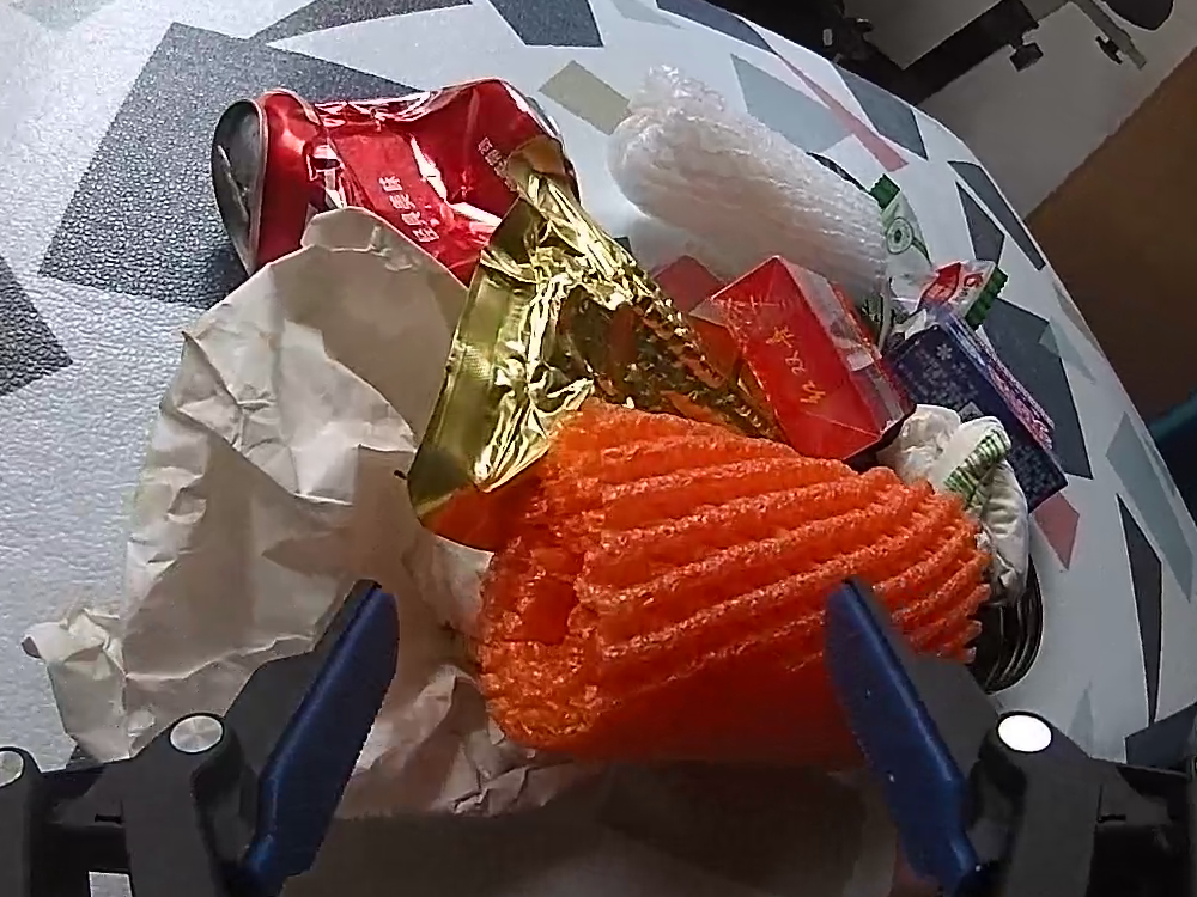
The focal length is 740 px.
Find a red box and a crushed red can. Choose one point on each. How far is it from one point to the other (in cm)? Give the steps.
Red box: at (821, 372), depth ≈ 19.3 cm
Crushed red can: at (421, 162), depth ≈ 20.5 cm
Offset in the image plane ≈ 12.8 cm
Depth offset = 20.5 - 19.3 = 1.2 cm
Total distance = √(offset in the image plane² + depth offset²) = √(12.8² + 1.2²) = 12.9 cm
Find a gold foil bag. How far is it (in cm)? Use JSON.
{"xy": [561, 324], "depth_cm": 15.6}
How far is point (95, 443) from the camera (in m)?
0.151
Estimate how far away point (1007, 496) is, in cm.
20.7
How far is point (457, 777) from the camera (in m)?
0.130
